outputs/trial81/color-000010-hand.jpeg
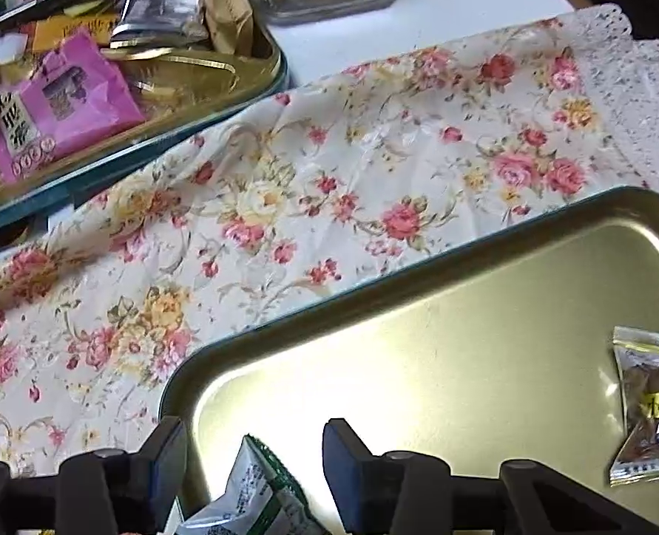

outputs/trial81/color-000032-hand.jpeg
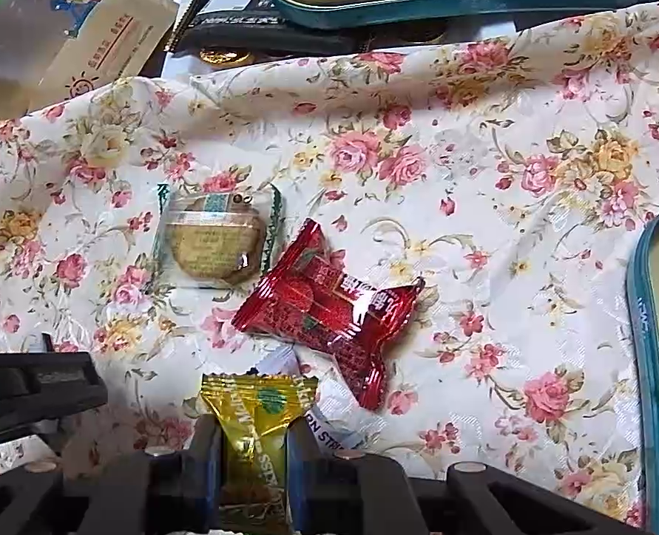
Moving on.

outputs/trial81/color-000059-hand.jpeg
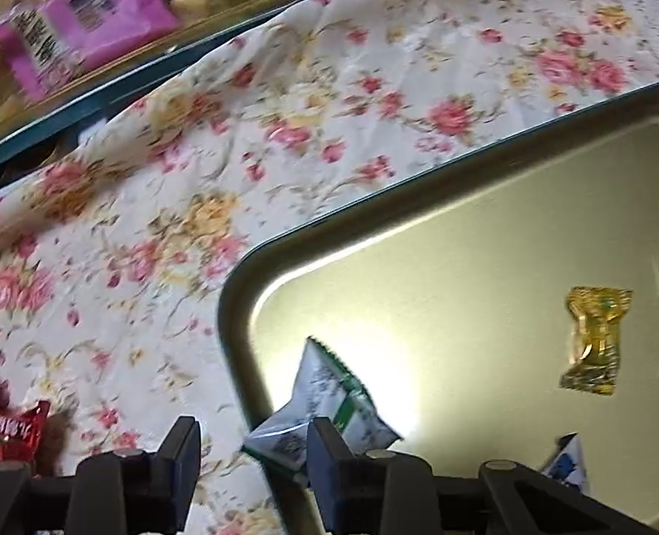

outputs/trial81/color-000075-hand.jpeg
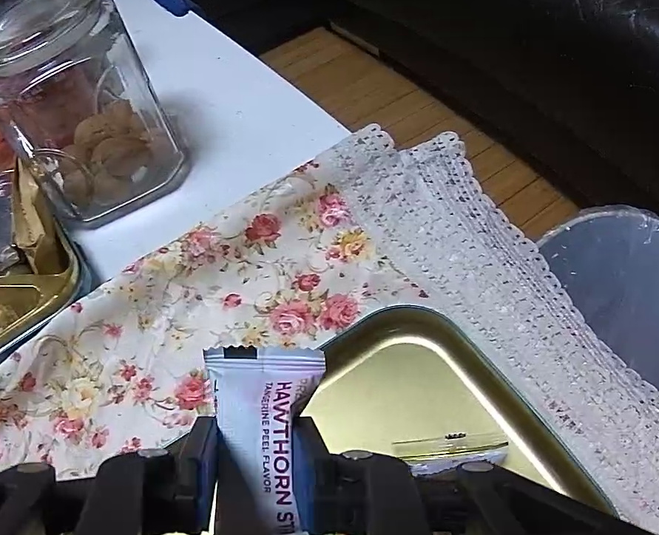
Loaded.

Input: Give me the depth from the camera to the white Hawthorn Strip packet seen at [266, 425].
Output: The depth is 5.1 inches.
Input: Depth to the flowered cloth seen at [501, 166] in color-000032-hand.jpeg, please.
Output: I'd say 11.2 inches.
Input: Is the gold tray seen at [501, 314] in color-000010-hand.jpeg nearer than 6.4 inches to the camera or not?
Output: Nope.
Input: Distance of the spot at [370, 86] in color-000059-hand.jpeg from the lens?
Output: It's about 12.3 inches away.
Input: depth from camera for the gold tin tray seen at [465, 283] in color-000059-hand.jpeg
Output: It's roughly 10.6 inches from the lens.
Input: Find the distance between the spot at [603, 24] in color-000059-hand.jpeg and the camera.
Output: Roughly 12.2 inches.
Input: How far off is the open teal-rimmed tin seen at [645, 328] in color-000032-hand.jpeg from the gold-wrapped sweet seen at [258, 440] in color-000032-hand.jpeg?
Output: That's roughly 7.1 inches.
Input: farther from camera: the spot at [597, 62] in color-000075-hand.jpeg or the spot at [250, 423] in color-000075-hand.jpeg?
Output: Looks like the spot at [597, 62] in color-000075-hand.jpeg.
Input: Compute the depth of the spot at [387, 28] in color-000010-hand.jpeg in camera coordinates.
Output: About 15.3 inches.
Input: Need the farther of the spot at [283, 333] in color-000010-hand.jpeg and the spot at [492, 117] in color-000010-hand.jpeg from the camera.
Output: The spot at [492, 117] in color-000010-hand.jpeg, it's more distant.
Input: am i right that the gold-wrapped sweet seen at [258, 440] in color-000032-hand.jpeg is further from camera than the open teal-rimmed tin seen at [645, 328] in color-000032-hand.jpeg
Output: Nope.
